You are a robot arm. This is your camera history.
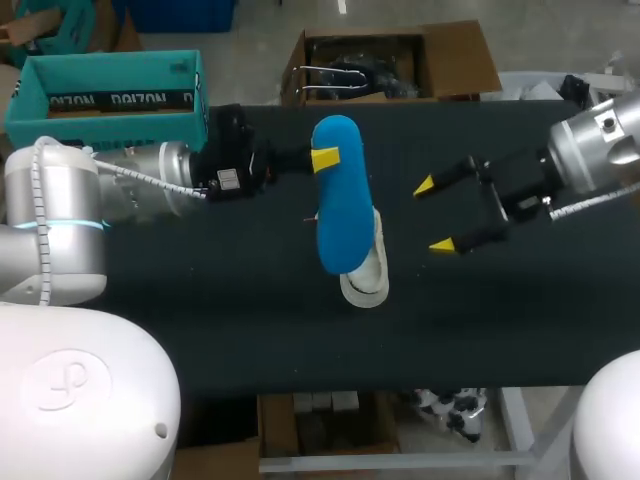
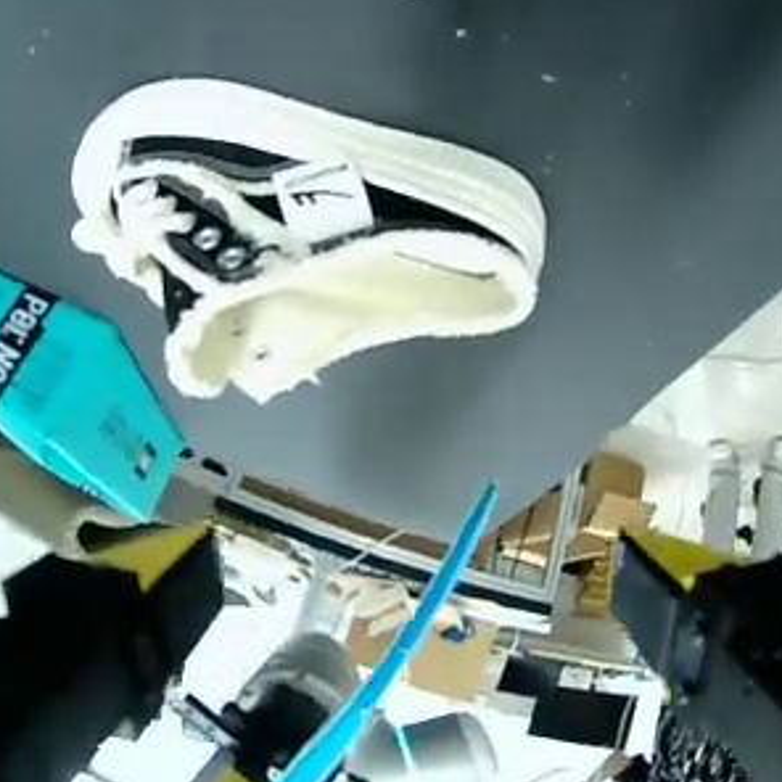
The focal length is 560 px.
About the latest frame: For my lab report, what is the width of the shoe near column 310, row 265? ~14.3cm
